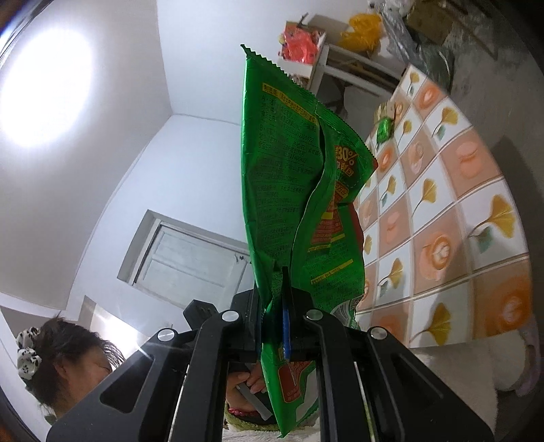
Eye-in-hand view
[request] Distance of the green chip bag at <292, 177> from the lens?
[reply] Approx. 10 centimeters
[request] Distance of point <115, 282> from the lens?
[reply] Approx. 174 centimeters
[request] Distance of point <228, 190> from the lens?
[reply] Approx. 236 centimeters
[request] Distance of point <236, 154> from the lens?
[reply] Approx. 261 centimeters
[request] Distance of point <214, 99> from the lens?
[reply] Approx. 256 centimeters
